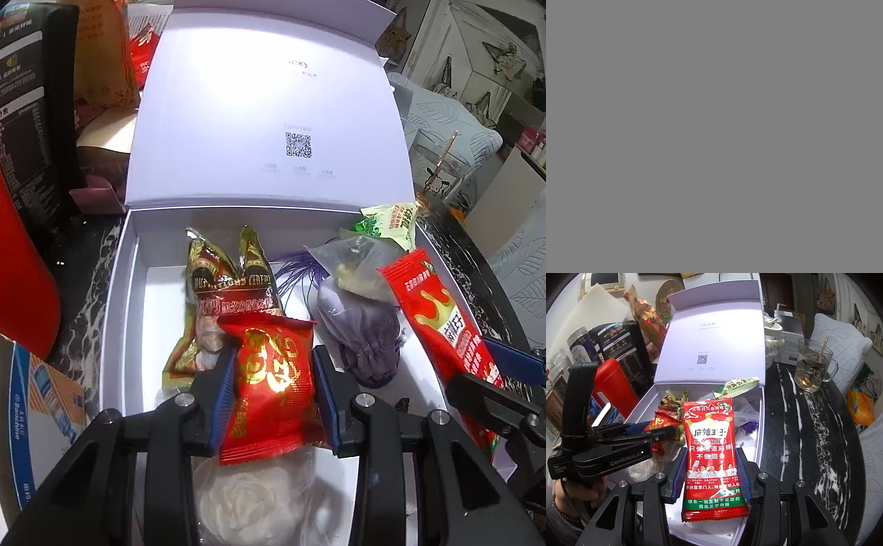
Work out how far the long red spicy-strip packet at <710, 451> is from the camera's viewpoint. No need to be exact. Maybe 12 centimetres.
Work out how far point <747, 439> is from the camera's viewpoint. No need to be exact. Maybe 20 centimetres.
Work out how far the spoon at <806, 382> is from the camera's viewpoint. No need to be exact. Maybe 23 centimetres.
Work out how far point <737, 439> is from the camera's viewpoint. No need to be exact. Maybe 20 centimetres.
Work out how far the dark marble table at <809, 440> is from the camera's viewpoint. No need to be exact. Maybe 17 centimetres.
Work out how far point <712, 442> is from the camera's viewpoint. No need to be exact. Maybe 12 centimetres.
